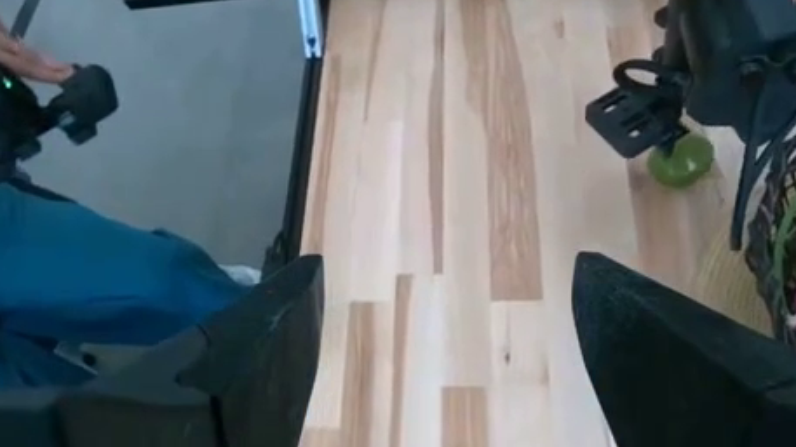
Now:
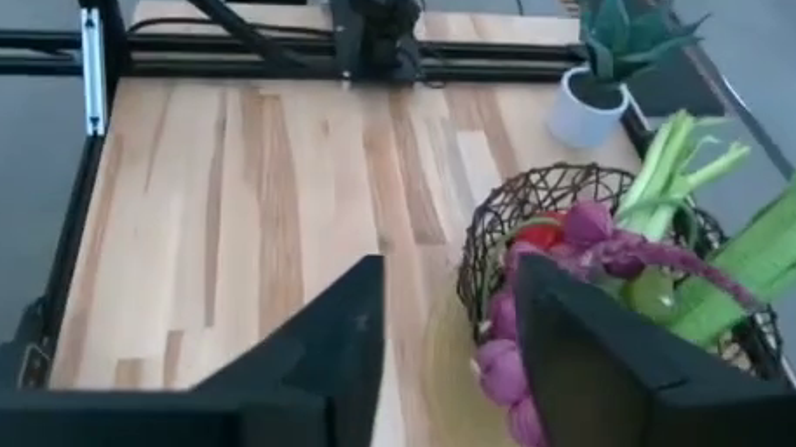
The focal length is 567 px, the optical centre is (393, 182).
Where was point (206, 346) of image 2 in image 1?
[436, 294]
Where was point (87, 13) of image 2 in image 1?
out of view
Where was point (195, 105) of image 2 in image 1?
[411, 14]
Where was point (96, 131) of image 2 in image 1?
[314, 53]
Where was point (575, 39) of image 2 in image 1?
out of view
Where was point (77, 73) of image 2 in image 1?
out of view
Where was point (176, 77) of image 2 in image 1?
out of view
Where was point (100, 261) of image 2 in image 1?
[328, 196]
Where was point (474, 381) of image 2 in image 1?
hidden
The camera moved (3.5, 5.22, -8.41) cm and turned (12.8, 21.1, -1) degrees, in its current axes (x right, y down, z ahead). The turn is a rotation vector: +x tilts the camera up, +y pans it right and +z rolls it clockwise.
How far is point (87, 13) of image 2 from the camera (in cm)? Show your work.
Match in image 1: out of view, so can't triangulate
Estimated depth ≈ 69.3 cm
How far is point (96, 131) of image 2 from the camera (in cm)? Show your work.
Match in image 1: (314, 53)
Lens distortion: small
Without the rotation = (314, 53) rotated by (-12.8, -21.1, 1) degrees = (85, 172)
Disparity in y = 172 − 131 = 41 px
Pixels from centre = 172 − 182 = -10 px
Depth = (focal length × move down − pixels from centre × move ahead) / disparity = (567 × 5.22 − (-10) × (-8.41)) / 41 = (2959.74 − 84.1) / 41 = 2875.64 / 41 = 70.1 cm
